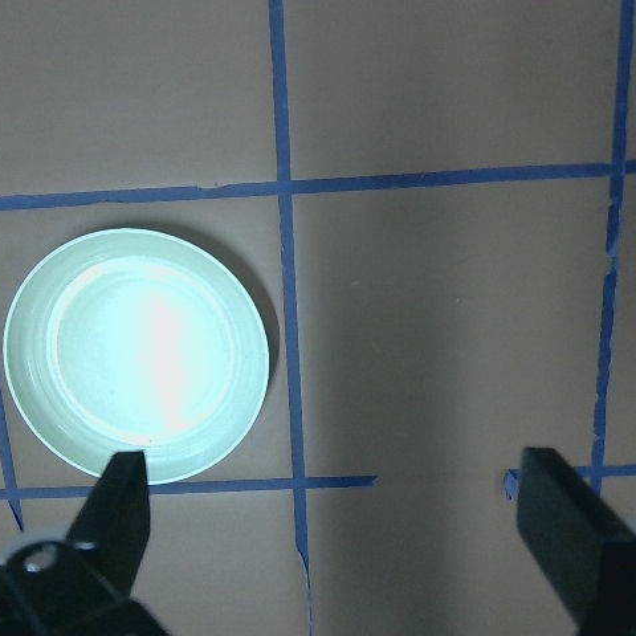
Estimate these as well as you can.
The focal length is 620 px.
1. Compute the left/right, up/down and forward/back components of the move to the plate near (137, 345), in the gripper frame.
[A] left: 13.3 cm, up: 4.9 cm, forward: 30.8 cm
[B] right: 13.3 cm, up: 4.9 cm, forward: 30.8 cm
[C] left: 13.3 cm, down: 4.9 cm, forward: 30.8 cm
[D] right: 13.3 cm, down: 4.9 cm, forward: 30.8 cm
C
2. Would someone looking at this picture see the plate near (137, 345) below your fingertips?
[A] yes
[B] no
B
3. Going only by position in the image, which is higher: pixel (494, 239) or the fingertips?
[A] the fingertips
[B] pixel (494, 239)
B
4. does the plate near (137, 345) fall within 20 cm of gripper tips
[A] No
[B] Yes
A
